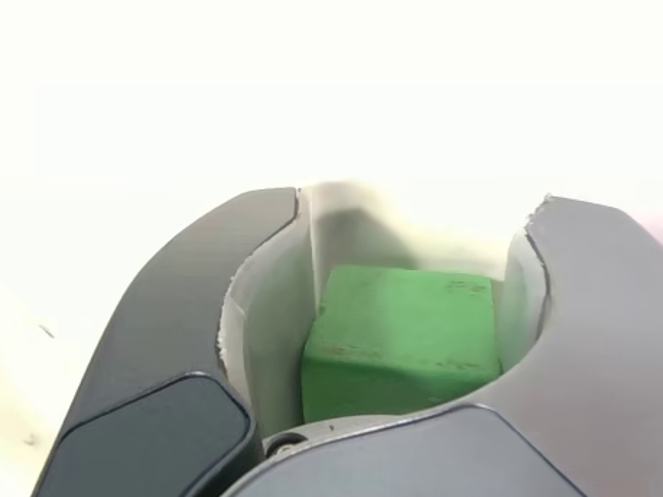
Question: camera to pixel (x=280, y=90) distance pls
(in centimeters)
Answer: Around 15.3 centimeters

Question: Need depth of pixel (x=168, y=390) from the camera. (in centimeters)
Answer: Around 7.2 centimeters

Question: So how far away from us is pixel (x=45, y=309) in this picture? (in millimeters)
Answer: Around 216 millimeters

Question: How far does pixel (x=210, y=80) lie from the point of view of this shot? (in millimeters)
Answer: Around 156 millimeters

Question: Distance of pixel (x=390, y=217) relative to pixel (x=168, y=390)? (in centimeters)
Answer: Around 10.4 centimeters

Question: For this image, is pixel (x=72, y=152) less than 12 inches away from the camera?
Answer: Yep

